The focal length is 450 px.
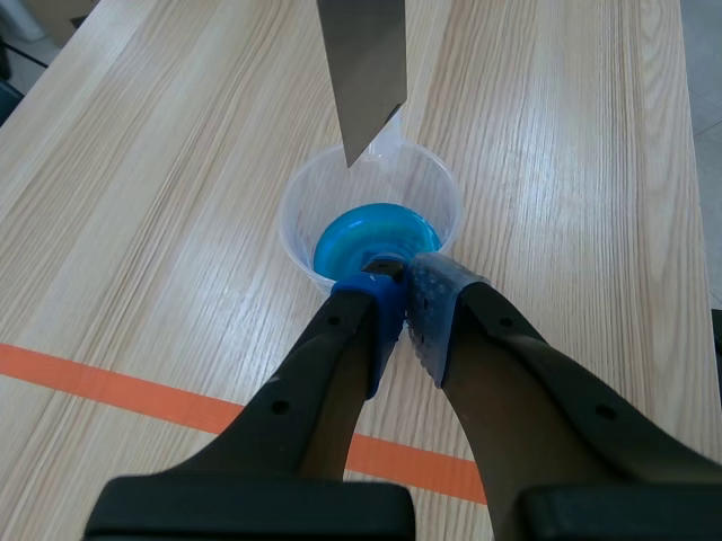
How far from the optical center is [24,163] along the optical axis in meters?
0.393

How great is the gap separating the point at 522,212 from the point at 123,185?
1.046ft

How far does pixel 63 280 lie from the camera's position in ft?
1.076

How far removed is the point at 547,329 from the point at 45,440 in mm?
319

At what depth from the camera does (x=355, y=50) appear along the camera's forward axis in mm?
187

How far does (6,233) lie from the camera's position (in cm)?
35.6

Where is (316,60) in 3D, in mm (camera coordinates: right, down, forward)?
(-46, -206, 415)

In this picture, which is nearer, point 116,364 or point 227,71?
point 116,364

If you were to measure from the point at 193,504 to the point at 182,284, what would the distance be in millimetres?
295

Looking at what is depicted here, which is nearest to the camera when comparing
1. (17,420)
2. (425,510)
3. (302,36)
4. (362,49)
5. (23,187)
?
(362,49)

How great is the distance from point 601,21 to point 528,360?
1.464 ft

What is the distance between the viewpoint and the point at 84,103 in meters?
0.423

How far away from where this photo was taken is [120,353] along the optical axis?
295 millimetres

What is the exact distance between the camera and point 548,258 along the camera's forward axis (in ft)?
0.968

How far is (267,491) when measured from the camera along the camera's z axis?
0.045m

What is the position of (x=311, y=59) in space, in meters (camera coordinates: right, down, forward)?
(-0.050, -0.208, 0.417)

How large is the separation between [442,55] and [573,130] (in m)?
0.138

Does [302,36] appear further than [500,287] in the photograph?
Yes

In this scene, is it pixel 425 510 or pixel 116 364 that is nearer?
pixel 425 510

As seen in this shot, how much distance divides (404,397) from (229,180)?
220 mm

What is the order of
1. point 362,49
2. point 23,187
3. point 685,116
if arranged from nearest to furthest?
1. point 362,49
2. point 685,116
3. point 23,187

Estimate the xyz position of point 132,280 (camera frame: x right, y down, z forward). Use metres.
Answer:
(-0.169, 0.001, 0.322)

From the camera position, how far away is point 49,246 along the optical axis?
344 millimetres
